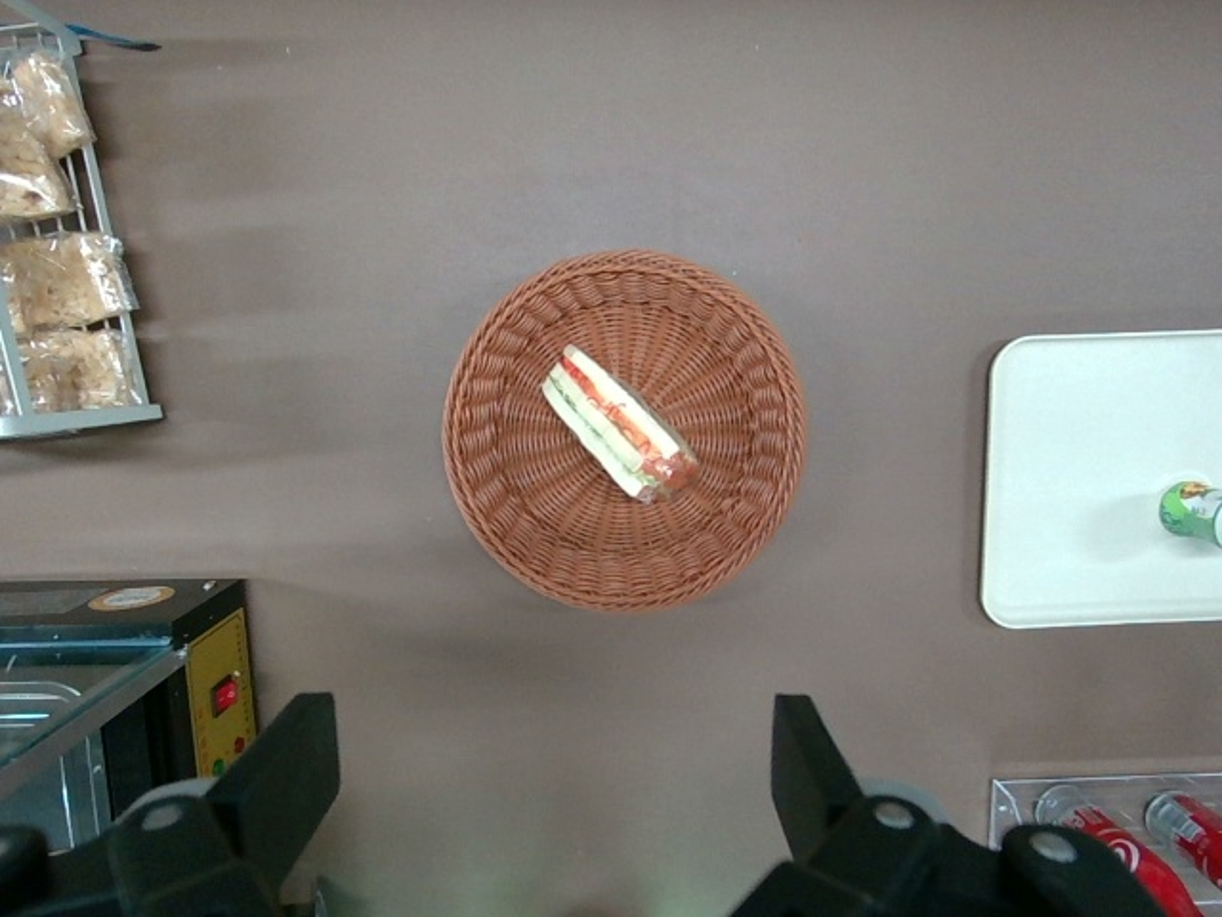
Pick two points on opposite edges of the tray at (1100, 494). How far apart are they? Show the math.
Actual size ~ 25.8 cm
Edges: (1100, 335), (1100, 623)
Size in pixels = 623 - 335 = 288 px
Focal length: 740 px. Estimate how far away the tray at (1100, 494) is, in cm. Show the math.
Distance from the camera = focal length * actual size / size in pixels = 740 * 25.8 / 288 = 66.3 cm
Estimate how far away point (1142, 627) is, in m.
0.67
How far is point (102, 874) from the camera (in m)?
0.09
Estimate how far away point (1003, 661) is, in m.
0.68
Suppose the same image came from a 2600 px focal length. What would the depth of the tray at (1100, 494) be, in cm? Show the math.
Distance from the camera = focal length * actual size / size in pixels = 2600 * 25.8 / 288 = 232.9 cm
